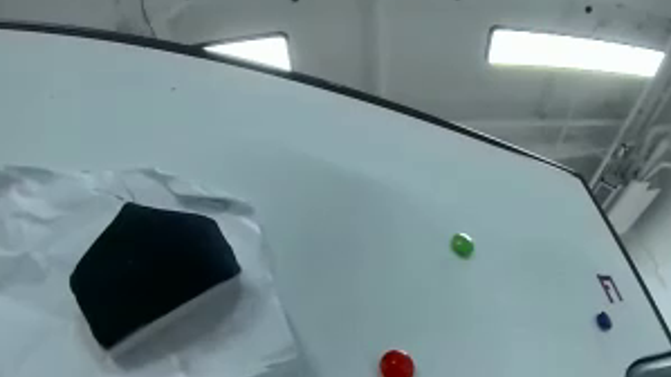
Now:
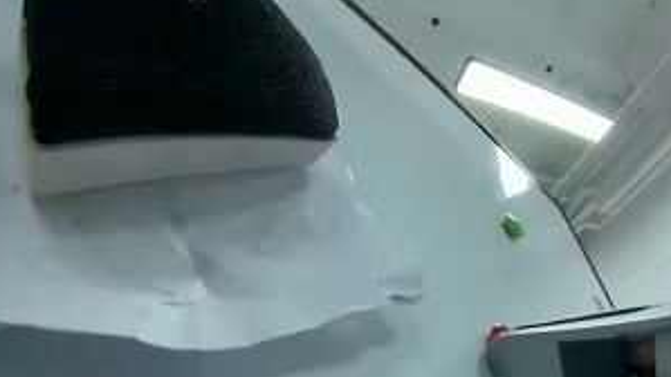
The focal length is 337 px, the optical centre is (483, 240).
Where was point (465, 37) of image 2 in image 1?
[489, 3]
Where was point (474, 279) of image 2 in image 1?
[386, 317]
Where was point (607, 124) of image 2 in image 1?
[659, 57]
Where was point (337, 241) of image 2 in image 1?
[256, 330]
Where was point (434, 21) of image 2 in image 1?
out of view
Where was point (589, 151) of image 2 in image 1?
[649, 86]
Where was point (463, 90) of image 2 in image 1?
[494, 63]
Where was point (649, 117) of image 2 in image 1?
out of view
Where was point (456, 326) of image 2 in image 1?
[352, 362]
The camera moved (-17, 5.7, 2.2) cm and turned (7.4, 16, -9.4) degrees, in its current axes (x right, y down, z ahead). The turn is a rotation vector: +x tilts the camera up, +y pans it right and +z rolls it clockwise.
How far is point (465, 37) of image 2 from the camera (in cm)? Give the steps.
In image 1: (489, 3)
Lens distortion: too large to triangulate
Depth ≈ 228.5 cm
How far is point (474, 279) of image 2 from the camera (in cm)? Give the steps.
In image 1: (386, 317)
Lens distortion: small
With the camera's turn undone = (386, 317) rotated by (-7.4, -16, 9.4) degrees = (247, 350)
Disparity in x = 247 - 474 = -227 px
Pixels from centre = 247 - 483 = -236 px
Depth = (focal length × move right - pixels from centre × move ahead) / disparity = (337 × (-17) - (-236) × 2.2) / (-227) = (-5729 - (-519.2)) / (-227) = -5209.8 / (-227) = 23.0 cm
